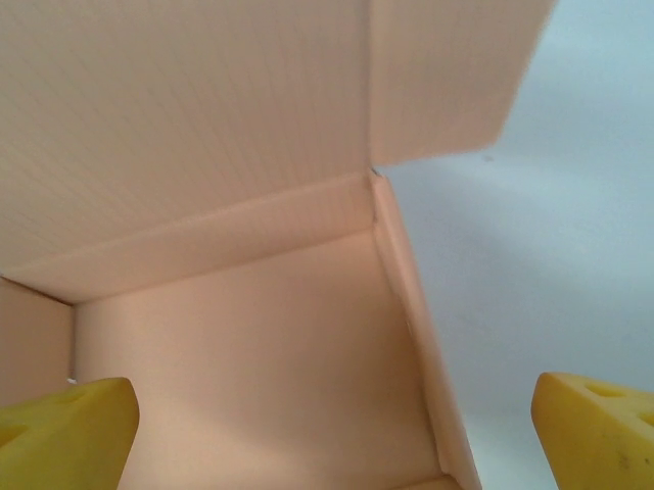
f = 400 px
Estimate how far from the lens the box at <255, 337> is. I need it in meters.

Somewhere near 0.212 meters.

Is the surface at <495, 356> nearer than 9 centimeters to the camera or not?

no

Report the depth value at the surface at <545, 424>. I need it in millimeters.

I'd say 90 millimeters.

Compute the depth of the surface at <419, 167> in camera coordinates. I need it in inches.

I'd say 9.3 inches.

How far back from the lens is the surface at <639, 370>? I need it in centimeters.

17.7 centimeters, roughly.

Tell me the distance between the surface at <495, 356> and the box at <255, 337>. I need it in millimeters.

Somewhere around 121 millimeters.

